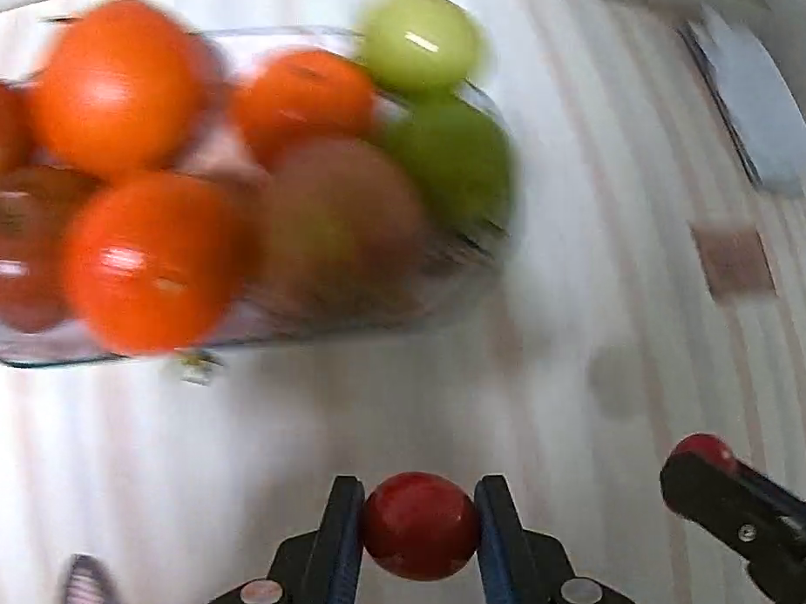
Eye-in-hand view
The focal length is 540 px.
Question: In this photo, would you say the brownish fruit seen at (11, 245) is down or up from the small red fruit seen at (418, 524)?
Options: up | down
Answer: up

Question: Given the small red fruit seen at (418, 524), is the brownish fruit seen at (11, 245) left or right of it in the image?
Options: right | left
Answer: left

Question: Does the width of the small red fruit seen at (418, 524) exceed 6 cm?
Options: No | Yes
Answer: No

